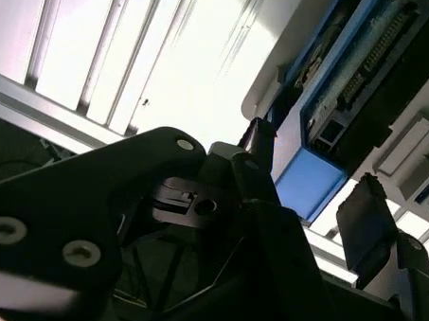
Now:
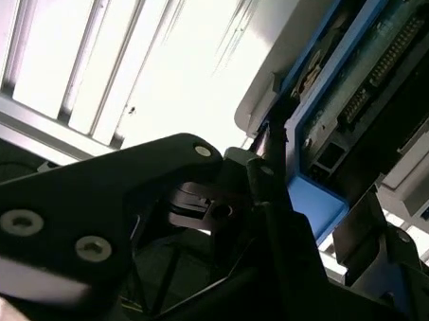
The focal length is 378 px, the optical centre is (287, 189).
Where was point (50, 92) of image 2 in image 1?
[70, 85]
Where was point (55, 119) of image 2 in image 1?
[74, 111]
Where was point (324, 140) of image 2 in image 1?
[326, 118]
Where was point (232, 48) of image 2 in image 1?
[239, 44]
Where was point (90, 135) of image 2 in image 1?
[106, 126]
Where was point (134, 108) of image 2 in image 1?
[147, 100]
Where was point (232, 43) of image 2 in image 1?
[239, 39]
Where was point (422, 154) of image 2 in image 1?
[416, 142]
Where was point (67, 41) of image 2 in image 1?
[87, 37]
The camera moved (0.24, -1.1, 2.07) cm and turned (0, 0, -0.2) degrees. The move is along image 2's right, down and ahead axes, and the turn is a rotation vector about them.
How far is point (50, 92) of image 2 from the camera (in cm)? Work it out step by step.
Match in image 1: (70, 85)
Lens distortion: small
Without the rotation = (70, 85) rotated by (0, 0, 0.2) degrees = (70, 84)
Shift in x = 70 − 50 = 20 px
Pixels from centre = 70 − 287 = -217 px
Depth = (focal length × move right − pixels from centre × move ahead) ÷ shift = (378 × 0.24 − (-217) × 2.07) ÷ 20 = (90.72 − (-449.19)) ÷ 20 = 539.91 ÷ 20 = 27.0 cm
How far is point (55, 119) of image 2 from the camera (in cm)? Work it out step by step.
Match in image 1: (74, 111)
Lens distortion: small
Without the rotation = (74, 111) rotated by (0, 0, 0.2) degrees = (74, 110)
Shift in x = 74 − 55 = 19 px
Pixels from centre = 74 − 287 = -213 px
Depth = (focal length × move right − pixels from centre × move ahead) ÷ shift = (378 × 0.24 − (-213) × 2.07) ÷ 19 = (90.72 − (-440.91)) ÷ 19 = 531.63 ÷ 19 = 28.0 cm
